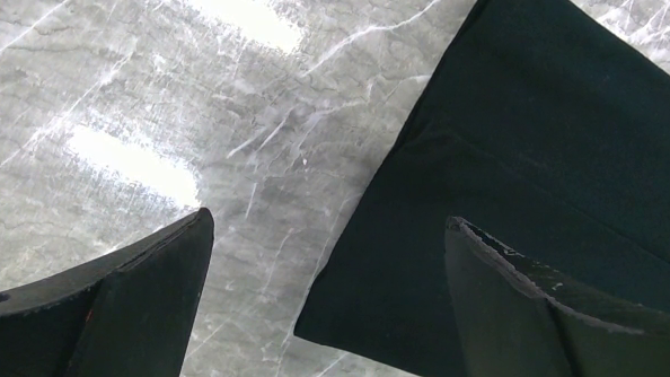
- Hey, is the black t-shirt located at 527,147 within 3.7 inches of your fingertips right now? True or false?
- false
